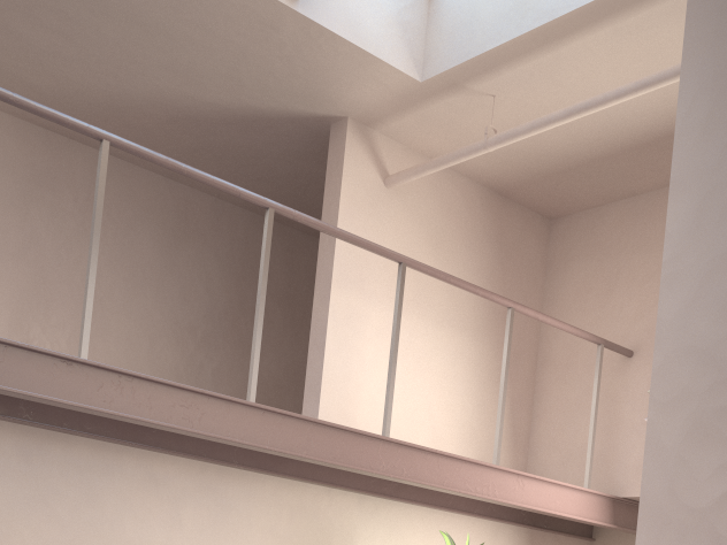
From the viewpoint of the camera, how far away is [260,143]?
287 inches

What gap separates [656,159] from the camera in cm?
695

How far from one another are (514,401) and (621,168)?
5.33ft

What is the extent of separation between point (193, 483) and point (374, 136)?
8.39 ft

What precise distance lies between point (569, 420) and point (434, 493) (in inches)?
48.2

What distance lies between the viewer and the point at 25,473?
4.91 meters

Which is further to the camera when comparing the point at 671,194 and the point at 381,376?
the point at 381,376

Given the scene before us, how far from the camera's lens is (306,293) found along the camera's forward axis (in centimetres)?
860

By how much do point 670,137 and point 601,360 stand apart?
52.2 inches

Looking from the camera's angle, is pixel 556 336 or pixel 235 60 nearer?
pixel 235 60

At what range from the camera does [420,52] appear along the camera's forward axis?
6413 millimetres

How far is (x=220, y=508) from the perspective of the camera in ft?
18.3

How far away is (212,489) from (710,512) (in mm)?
4559

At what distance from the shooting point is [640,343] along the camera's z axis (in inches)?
277

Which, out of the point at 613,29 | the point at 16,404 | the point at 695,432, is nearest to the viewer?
the point at 695,432

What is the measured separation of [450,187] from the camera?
733 centimetres

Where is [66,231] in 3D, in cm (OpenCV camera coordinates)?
(-198, -25, 735)

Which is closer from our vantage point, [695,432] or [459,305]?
[695,432]

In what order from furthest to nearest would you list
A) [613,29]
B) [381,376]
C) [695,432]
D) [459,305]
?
[459,305] > [381,376] > [613,29] > [695,432]

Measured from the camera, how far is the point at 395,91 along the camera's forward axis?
6.50 metres

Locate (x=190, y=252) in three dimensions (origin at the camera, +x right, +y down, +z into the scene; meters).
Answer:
(-1.25, -0.13, 7.96)

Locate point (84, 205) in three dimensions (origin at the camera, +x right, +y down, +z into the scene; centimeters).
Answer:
(-188, -43, 748)

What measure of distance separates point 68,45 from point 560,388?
12.3 ft
